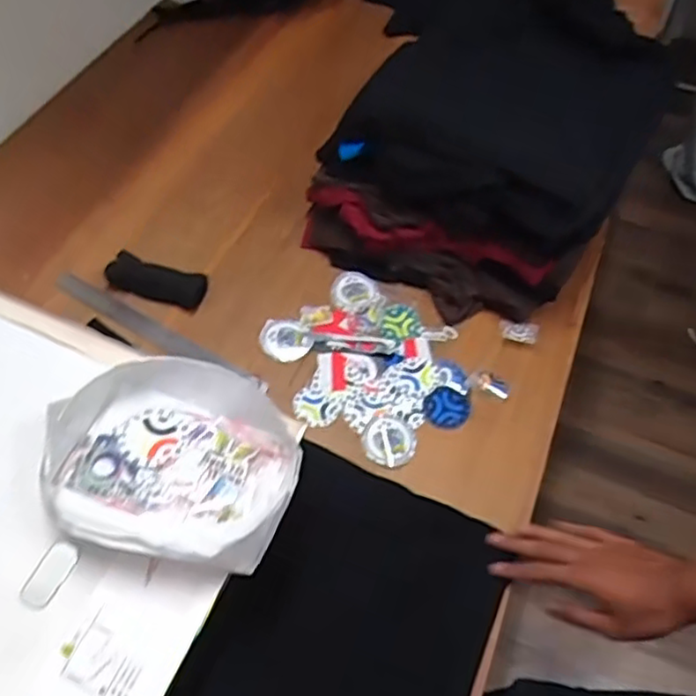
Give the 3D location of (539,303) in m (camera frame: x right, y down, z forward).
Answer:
(0.241, -0.056, 0.832)

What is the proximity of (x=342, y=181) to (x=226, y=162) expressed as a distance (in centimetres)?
65.9

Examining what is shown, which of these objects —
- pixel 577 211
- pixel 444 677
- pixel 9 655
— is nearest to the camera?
pixel 9 655

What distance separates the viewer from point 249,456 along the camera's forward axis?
549 millimetres

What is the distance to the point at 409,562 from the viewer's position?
69.4 cm

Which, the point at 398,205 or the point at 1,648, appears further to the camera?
the point at 398,205

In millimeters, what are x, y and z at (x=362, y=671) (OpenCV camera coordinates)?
(15, 332, 679)

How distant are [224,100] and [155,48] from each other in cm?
17.4

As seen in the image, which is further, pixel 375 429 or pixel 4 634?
pixel 375 429

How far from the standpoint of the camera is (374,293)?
0.861m

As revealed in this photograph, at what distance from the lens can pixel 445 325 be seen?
0.855 meters

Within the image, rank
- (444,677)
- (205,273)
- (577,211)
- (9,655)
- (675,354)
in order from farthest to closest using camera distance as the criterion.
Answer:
1. (675,354)
2. (205,273)
3. (577,211)
4. (444,677)
5. (9,655)

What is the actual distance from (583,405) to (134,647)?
1424mm

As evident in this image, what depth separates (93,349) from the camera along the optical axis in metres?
0.606

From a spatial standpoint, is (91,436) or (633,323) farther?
(633,323)

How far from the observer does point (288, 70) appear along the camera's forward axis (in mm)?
1259

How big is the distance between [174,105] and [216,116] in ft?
0.495

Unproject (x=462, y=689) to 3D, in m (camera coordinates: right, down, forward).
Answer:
(0.114, 0.341, 0.662)

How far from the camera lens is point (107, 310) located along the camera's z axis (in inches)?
32.94

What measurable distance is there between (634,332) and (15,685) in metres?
1.811

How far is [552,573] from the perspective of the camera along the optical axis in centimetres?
64.1

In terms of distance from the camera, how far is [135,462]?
1.759ft

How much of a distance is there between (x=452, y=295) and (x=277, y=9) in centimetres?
77.2
